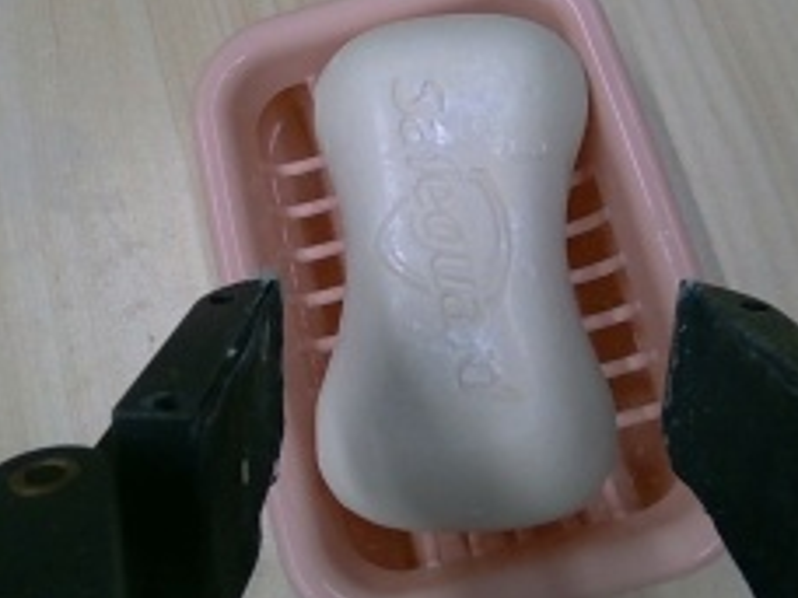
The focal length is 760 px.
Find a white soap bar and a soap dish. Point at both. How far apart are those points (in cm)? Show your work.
White soap bar: pixel (467, 403), depth ≈ 11.7 cm
Soap dish: pixel (400, 585), depth ≈ 13.1 cm
Offset across the image ≈ 3.5 cm
Depth offset = 13.1 - 11.7 = 1.4 cm
Distance = √(offset across the image² + depth offset²) = √(3.5² + 1.4²) = 3.8 cm
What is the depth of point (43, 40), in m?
0.198
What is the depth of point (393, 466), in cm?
12.0
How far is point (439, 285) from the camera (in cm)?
12.1
